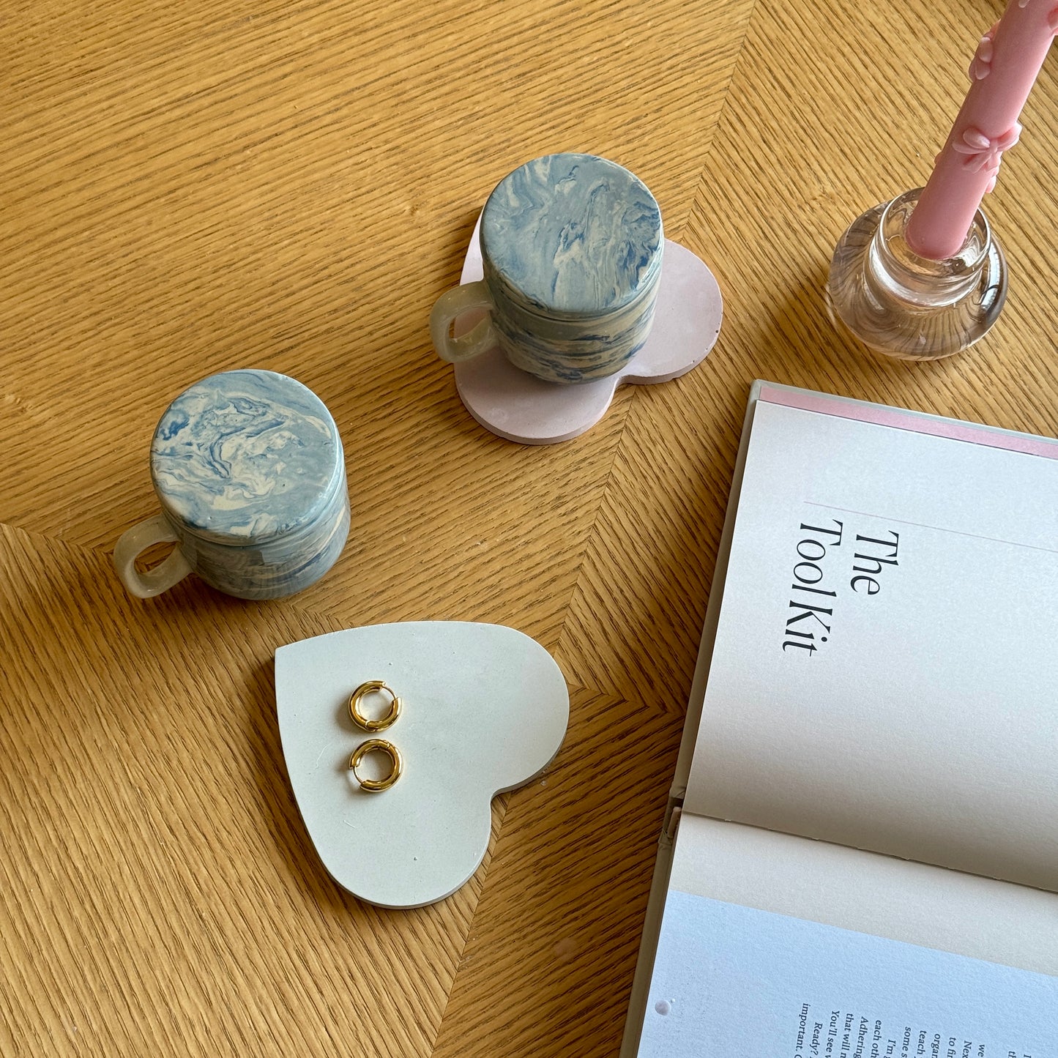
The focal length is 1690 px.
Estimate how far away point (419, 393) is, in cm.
64.0
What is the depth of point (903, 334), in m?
0.635
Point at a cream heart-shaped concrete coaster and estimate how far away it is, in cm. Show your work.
Position in the image: (434, 735)
Opposite edges: (322, 860), (510, 630)
Apparent size = √((510 - 322)² + (860 - 630)²) = 297 px
Physical size ≈ 10.5 cm
Distance from the camera = focal length · physical size / apparent size = 1690 · 10.5 / 297 = 59.7 cm
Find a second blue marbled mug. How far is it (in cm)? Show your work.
Position in the image: (561, 270)
Opposite edges: (506, 354), (627, 170)
Apparent size = √((627 - 506)² + (354 - 170)²) = 220 px
Physical size ≈ 7.5 cm
Distance from the camera = focal length · physical size / apparent size = 1690 · 7.5 / 220 = 57.6 cm
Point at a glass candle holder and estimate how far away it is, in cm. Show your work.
Position in the image: (913, 285)
Opposite edges: (831, 271), (1004, 301)
Apparent size = √((1004 - 831)² + (301 - 271)²) = 176 px
Physical size ≈ 6.6 cm
Distance from the camera = focal length · physical size / apparent size = 1690 · 6.6 / 176 = 63.4 cm
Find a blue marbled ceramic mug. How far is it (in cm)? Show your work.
Position in the image: (244, 489)
Opposite edges: (148, 597), (301, 383)
Apparent size = √((301 - 148)² + (597 - 383)²) = 263 px
Physical size ≈ 8.8 cm
Distance from the camera = focal length · physical size / apparent size = 1690 · 8.8 / 263 = 56.5 cm
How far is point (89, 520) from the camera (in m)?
0.622
